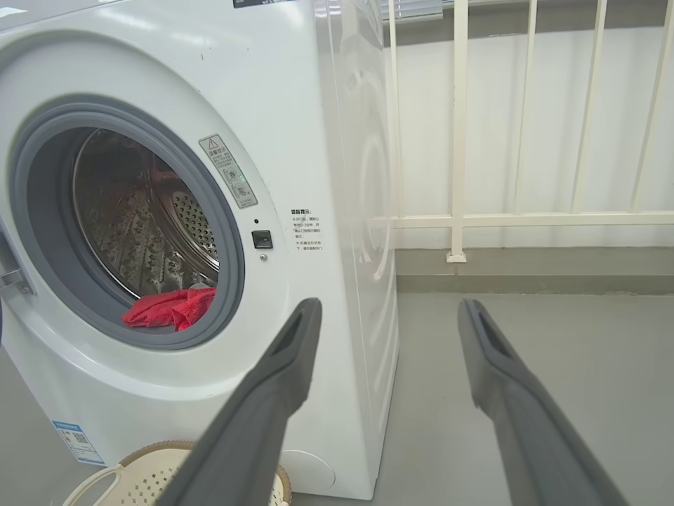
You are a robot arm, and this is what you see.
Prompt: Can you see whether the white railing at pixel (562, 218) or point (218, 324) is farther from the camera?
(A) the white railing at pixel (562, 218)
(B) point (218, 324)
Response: (A)

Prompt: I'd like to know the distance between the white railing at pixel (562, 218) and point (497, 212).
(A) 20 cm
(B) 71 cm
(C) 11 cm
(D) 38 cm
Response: (A)

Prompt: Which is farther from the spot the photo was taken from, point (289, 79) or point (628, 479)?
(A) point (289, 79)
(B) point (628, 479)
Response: (B)

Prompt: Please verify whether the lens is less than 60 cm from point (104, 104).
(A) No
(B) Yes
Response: (B)

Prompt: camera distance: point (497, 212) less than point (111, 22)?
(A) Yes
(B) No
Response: (B)

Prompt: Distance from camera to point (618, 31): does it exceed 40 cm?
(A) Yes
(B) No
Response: (A)

